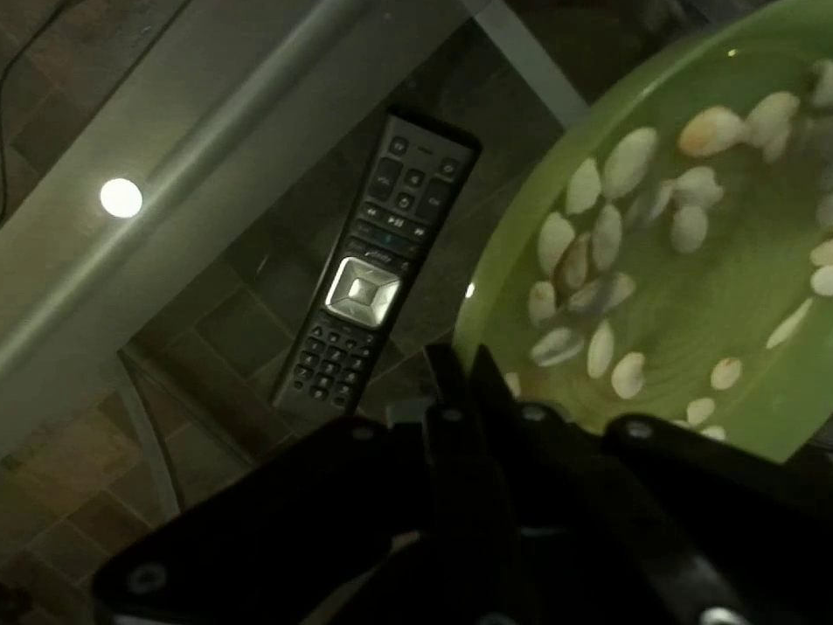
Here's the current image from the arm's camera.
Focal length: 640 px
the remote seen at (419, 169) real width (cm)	4.6
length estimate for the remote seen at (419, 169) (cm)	18.2
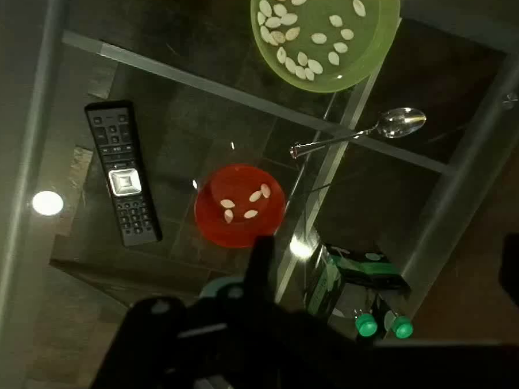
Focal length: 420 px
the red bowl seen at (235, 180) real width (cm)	12.2
